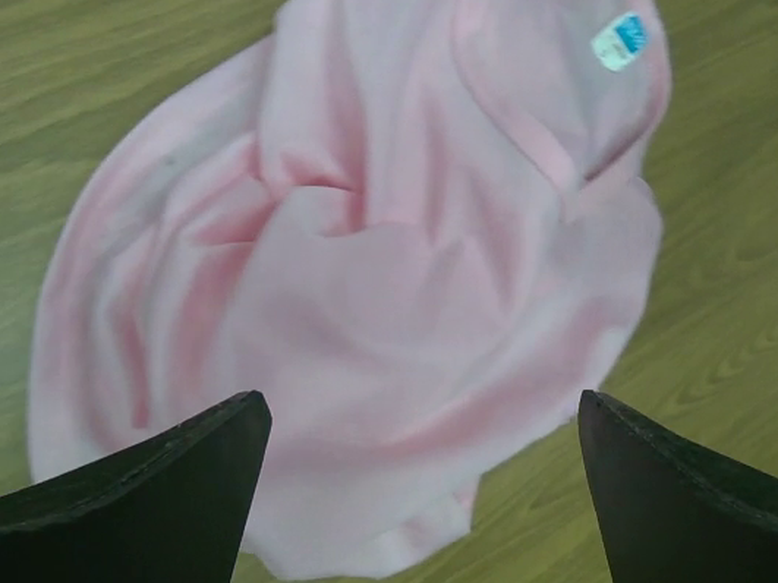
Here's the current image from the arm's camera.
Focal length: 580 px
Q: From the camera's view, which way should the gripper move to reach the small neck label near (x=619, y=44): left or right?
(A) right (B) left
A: A
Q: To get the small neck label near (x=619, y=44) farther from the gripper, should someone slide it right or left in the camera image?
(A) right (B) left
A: A
